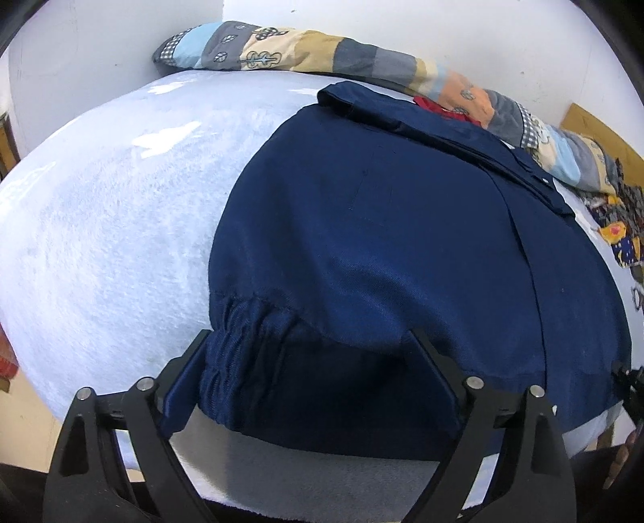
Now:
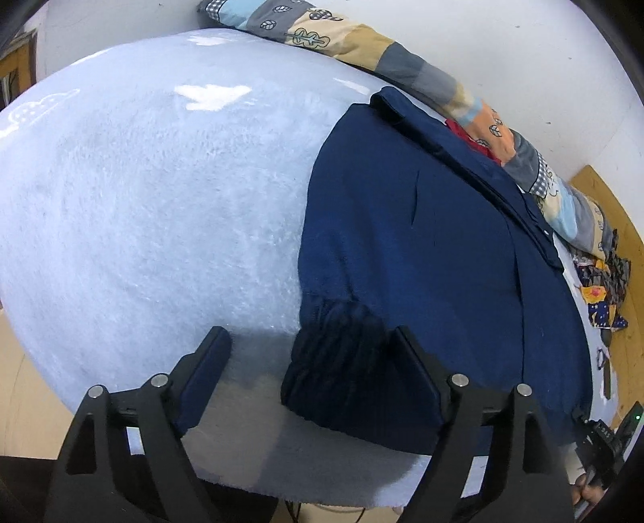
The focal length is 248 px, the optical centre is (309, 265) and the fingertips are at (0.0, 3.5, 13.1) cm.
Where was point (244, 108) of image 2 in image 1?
[192, 141]
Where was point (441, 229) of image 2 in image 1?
[397, 201]
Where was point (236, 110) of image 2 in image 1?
[184, 146]
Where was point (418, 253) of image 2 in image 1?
[361, 232]
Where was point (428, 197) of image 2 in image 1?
[383, 175]
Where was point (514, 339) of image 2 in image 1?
[526, 307]
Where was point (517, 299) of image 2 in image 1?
[521, 259]
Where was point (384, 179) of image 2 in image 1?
[321, 168]
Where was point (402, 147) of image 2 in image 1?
[353, 134]
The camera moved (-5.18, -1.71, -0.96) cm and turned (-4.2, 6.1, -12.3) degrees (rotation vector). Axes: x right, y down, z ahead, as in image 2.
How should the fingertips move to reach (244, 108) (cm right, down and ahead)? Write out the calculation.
Same point in image 1: (192, 141)
Lens distortion: too large to triangulate
Depth by eye ≈ 20.8 cm
Right of the camera ≈ -6.5 cm
Down from the camera ≈ -15.9 cm
Offset = (right, down, depth) - fingertips = (-6.5, -15.9, 20.8) - (0.0, 3.5, 13.1) = (-6.5, -19.4, 7.7) cm
Between the fingers? no
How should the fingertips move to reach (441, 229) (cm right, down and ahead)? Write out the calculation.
Same point in image 1: (397, 201)
Lens distortion: too large to triangulate
Depth by eye ≈ 18.3 cm
Right of the camera ≈ 11.0 cm
Down from the camera ≈ -3.0 cm
Offset = (right, down, depth) - fingertips = (11.0, -3.0, 18.3) - (0.0, 3.5, 13.1) = (11.0, -6.5, 5.2) cm
Between the fingers? no
